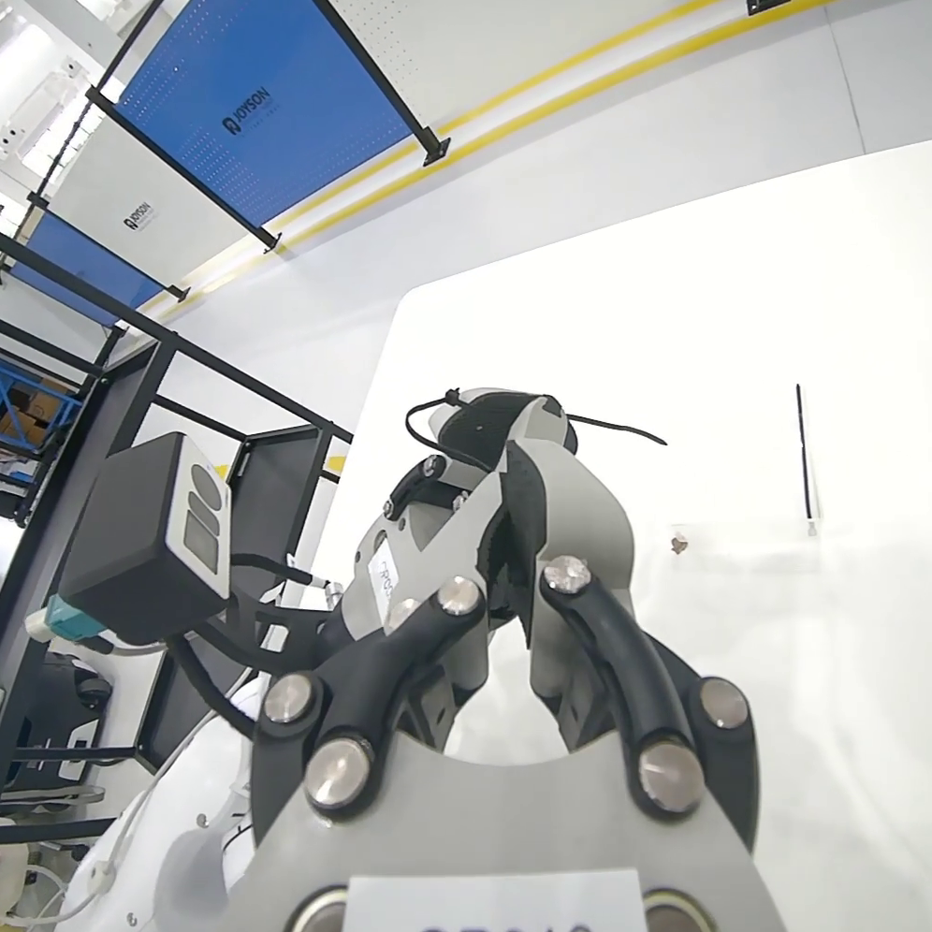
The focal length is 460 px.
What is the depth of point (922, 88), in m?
1.111
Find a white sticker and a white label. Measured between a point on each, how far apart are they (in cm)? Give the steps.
White sticker: pixel (383, 572), depth ≈ 19.2 cm
White label: pixel (554, 905), depth ≈ 4.5 cm
Offset across the image ≈ 5.9 cm
Depth offset = 19.2 − 4.5 = 14.7 cm
Distance = √(offset across the image² + depth offset²) = √(5.9² + 14.7²) = 15.8 cm
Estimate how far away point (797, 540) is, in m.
0.298
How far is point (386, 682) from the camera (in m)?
0.070
